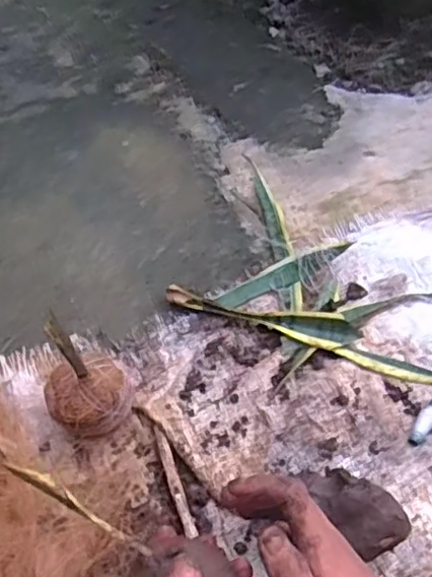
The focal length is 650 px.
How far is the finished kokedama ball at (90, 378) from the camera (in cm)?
67.9
